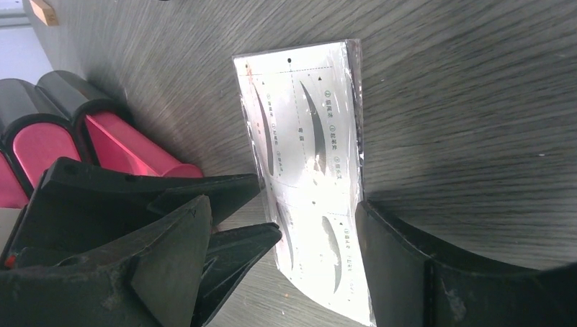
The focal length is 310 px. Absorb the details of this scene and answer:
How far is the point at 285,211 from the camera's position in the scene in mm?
188

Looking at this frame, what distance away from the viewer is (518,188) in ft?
0.321

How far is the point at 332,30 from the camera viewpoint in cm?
12.7

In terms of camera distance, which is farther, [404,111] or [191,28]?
[191,28]

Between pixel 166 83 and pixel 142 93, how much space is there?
0.068 m

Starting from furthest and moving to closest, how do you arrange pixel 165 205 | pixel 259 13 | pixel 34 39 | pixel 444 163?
pixel 34 39, pixel 165 205, pixel 259 13, pixel 444 163

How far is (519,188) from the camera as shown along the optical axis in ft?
0.320

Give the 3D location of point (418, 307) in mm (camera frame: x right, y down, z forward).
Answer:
(33, 37, 79)

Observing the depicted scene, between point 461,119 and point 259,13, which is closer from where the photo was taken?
point 461,119

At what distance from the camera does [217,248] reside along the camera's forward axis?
164 millimetres

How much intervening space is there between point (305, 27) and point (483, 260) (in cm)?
11.1

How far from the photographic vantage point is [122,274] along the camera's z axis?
7.0cm

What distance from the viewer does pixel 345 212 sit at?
0.155m

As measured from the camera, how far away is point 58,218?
0.545 ft

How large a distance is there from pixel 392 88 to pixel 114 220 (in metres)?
0.174

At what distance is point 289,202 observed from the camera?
0.182 m

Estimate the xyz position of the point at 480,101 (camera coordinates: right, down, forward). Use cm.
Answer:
(6.0, -1.9, 9.7)

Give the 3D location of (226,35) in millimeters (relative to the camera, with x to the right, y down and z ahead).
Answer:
(-36, -74, 180)

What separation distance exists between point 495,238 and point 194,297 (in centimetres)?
11.5

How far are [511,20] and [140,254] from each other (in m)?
0.117

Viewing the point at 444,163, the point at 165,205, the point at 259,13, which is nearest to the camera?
the point at 444,163

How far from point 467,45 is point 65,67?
68.9 centimetres

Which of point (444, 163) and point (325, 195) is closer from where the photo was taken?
point (444, 163)
